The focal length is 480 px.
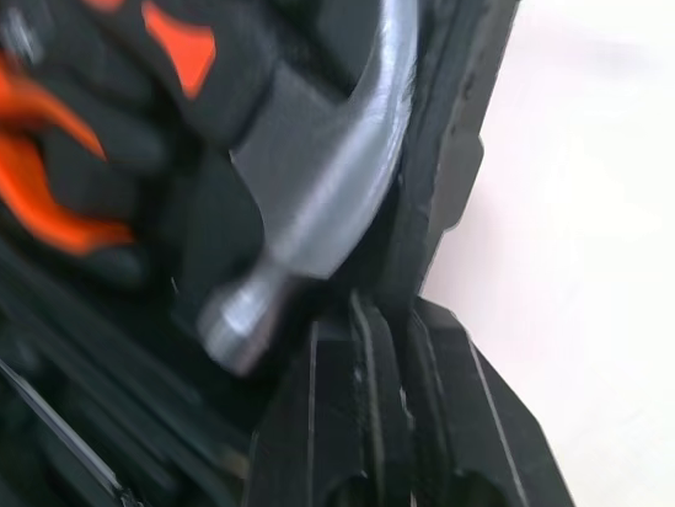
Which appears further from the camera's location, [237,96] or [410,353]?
[237,96]

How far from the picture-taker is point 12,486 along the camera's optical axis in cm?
14.6

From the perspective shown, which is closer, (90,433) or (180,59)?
(180,59)

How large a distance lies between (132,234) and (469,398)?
0.110 metres

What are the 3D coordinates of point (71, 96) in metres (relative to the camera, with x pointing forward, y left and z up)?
(0.129, 0.070, 0.042)

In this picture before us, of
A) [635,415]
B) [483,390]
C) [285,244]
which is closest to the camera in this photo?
[483,390]

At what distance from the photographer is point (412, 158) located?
8.4 cm

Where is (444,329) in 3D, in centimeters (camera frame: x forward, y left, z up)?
(7.6, -1.7, -1.2)

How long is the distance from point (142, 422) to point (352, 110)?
0.102m

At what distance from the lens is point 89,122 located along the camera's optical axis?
0.426 ft

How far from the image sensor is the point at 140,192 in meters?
0.132

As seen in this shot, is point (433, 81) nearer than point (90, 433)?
Yes

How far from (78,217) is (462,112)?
115mm

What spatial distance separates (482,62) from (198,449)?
110 mm

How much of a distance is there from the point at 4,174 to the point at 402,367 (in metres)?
0.133

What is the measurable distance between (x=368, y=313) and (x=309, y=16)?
0.197 ft

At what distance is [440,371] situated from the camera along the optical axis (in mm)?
68

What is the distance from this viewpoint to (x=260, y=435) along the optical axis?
6.1 centimetres

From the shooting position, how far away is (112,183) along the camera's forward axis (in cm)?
13.4

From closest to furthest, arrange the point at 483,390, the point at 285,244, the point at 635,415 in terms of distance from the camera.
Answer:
the point at 483,390 < the point at 285,244 < the point at 635,415

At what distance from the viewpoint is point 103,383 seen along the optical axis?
13.8 cm

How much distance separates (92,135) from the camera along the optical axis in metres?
0.131

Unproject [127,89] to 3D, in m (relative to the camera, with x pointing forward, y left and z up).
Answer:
(0.124, 0.053, 0.042)
